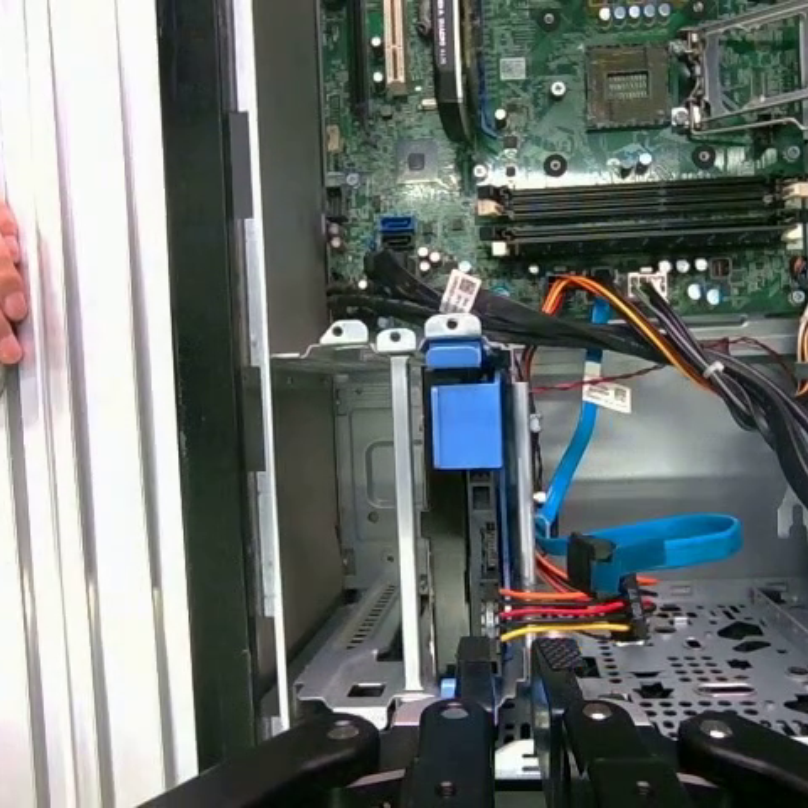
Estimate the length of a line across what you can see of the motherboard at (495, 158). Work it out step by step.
Physical size: about 24.5 cm
Opposite edges: (327, 158), (805, 158)
Apparent size = 805 - 327 = 478 px
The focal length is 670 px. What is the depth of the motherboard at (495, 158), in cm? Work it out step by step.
Distance from the camera = focal length * physical size / apparent size = 670 * 24.5 / 478 = 34.3 cm
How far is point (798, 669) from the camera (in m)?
0.265
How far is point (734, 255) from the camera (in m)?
0.337
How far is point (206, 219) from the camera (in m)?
0.195
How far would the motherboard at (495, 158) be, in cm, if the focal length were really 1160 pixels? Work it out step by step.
Distance from the camera = focal length * physical size / apparent size = 1160 * 24.5 / 478 = 59.5 cm
